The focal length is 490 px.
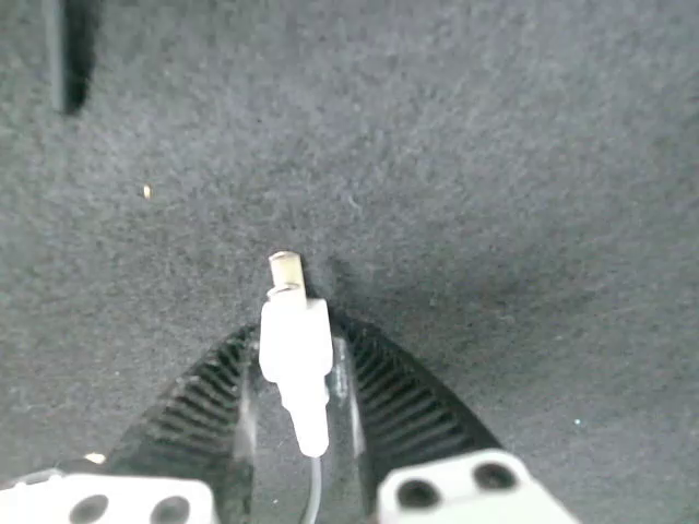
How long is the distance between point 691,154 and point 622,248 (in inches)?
1.06

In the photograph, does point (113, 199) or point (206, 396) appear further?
point (113, 199)

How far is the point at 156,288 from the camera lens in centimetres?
13.9

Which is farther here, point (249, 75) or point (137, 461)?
point (249, 75)

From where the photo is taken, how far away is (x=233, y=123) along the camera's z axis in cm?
11.3

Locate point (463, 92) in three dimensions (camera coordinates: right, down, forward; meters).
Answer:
(0.026, -0.036, 0.109)

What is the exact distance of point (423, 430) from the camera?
0.092m

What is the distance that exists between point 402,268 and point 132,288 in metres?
0.075

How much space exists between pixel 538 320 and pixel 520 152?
52mm

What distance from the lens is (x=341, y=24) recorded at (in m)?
0.103

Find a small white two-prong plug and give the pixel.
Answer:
(293, 321)

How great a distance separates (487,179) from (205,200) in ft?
0.227

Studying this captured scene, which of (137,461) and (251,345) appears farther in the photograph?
(251,345)

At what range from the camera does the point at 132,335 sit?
0.483ft

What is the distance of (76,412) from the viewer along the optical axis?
16.4 cm

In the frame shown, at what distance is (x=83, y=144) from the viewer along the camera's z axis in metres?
0.118

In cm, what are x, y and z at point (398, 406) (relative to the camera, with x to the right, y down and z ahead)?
(1.1, 3.0, 9.8)

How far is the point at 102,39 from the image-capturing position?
105 millimetres
